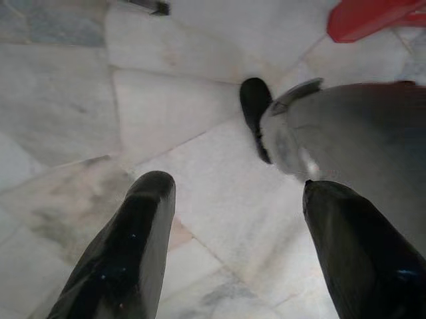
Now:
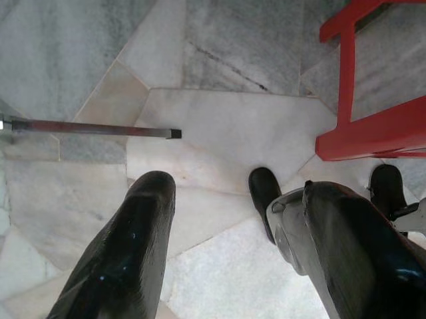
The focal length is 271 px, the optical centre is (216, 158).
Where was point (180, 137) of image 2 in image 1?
[166, 13]
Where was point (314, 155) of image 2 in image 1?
[325, 36]
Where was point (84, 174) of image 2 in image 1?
[59, 60]
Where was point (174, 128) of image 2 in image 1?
[159, 1]
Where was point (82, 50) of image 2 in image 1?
out of view
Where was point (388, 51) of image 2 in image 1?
out of view
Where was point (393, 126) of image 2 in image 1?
out of view
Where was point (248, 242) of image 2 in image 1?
[244, 138]
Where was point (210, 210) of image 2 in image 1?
[203, 102]
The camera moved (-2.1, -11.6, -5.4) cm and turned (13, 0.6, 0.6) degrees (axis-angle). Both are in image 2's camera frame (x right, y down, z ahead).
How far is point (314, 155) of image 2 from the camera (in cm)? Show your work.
Same point in image 1: (325, 36)
Lens distortion: small
Corrected for the turn = (325, 36) rotated by (-13, -0.6, -0.6) degrees = (313, 103)
Shift in y = 103 - 155 = -52 px
Pixels from centre = 103 - 158 = -55 px
Depth = (focal length * move down - pixels from centre * move ahead) / shift = (271 * (-11.6) - (-55) * (-5.4)) / (-52) = (-3143.6 - 297) / (-52) = -3440.6 / (-52) = 66.2 cm
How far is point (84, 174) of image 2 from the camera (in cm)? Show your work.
Same point in image 1: (59, 60)
Lens distortion: small
Corrected for the turn = (59, 60) rotated by (-13, -0.6, -0.6) degrees = (63, 126)
Shift in y = 126 - 174 = -48 px
Pixels from centre = 126 - 158 = -32 px
Depth = (focal length * move down - pixels from centre * move ahead) / shift = (271 * (-11.6) - (-32) * (-5.4)) / (-48) = (-3143.6 - 172.8) / (-48) = -3316.4 / (-48) = 69.1 cm
